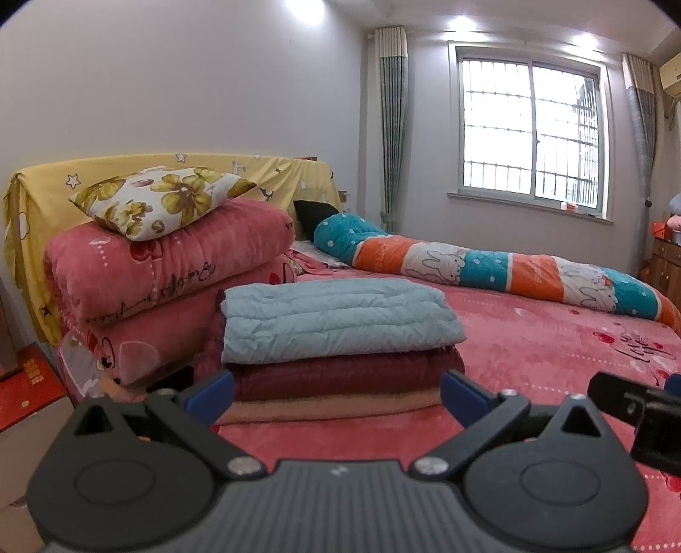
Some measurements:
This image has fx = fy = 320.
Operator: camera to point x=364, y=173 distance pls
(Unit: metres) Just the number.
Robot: 2.520
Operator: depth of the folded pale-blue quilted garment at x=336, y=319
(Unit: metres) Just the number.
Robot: 0.499
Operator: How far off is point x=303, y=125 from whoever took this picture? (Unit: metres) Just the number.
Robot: 1.702
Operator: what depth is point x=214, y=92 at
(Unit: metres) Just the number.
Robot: 1.080
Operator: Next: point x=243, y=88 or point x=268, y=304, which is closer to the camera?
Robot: point x=268, y=304
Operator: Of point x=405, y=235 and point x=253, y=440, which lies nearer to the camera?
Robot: point x=253, y=440
